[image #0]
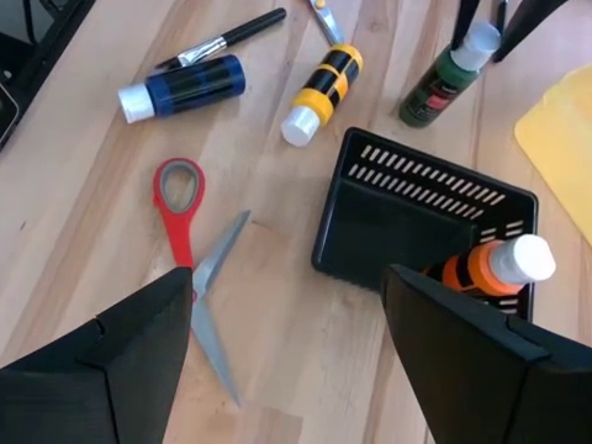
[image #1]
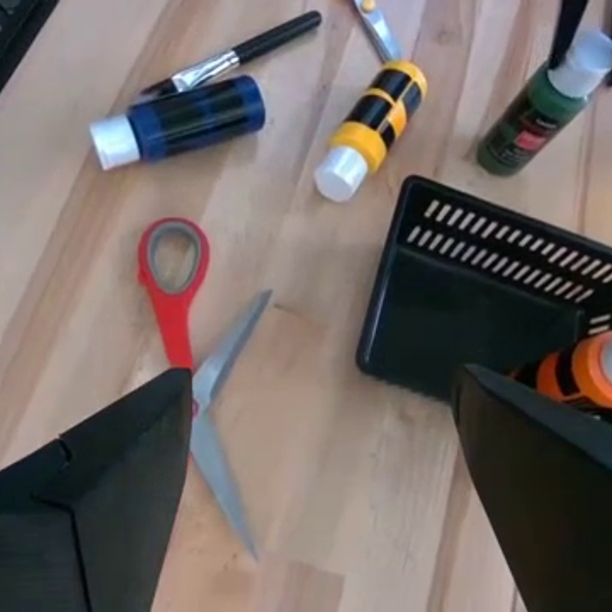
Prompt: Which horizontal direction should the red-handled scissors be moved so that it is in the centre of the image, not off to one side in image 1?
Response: Right

